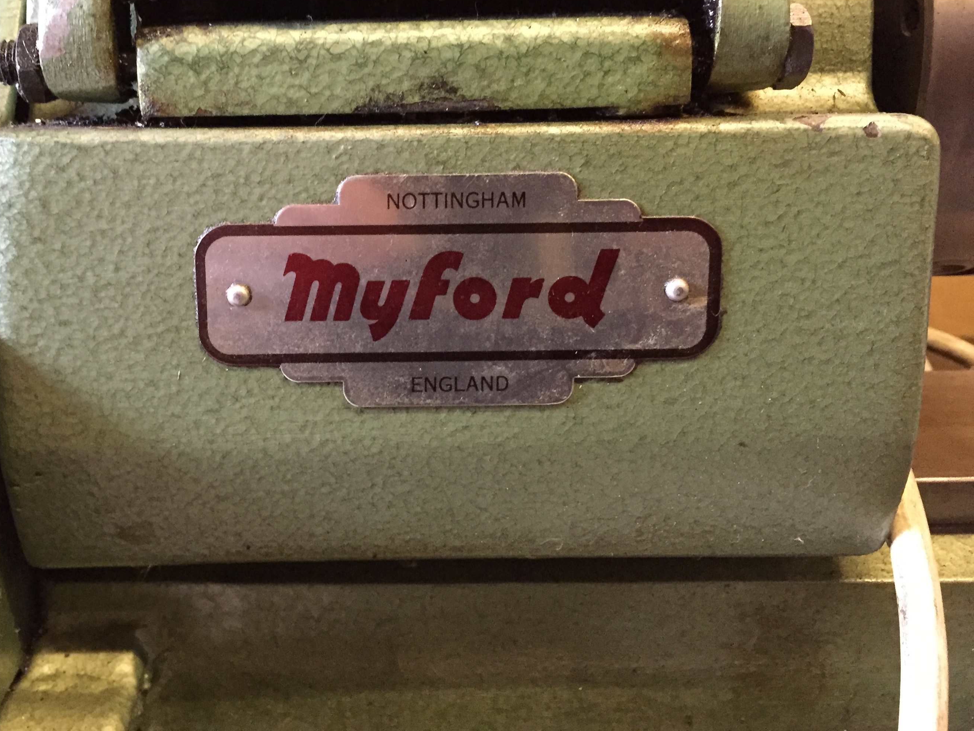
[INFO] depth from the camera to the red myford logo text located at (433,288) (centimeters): 20
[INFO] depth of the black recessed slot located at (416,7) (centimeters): 20
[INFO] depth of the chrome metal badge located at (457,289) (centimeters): 20
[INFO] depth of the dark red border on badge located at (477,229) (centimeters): 20
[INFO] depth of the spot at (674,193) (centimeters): 20
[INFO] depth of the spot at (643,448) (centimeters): 21
